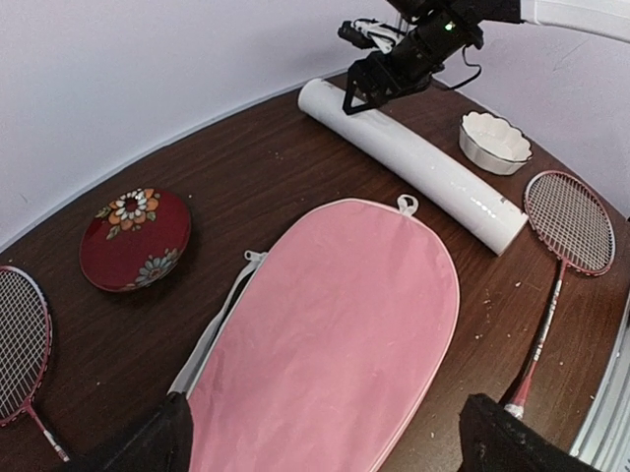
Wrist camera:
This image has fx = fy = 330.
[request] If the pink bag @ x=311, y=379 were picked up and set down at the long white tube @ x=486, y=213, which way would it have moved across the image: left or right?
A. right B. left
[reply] A
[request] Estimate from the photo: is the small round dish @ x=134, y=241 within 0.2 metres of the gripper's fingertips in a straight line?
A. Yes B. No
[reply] B
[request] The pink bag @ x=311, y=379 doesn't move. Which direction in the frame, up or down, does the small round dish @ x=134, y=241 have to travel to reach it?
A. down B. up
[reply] A
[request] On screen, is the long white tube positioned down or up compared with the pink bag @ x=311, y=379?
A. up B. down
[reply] A
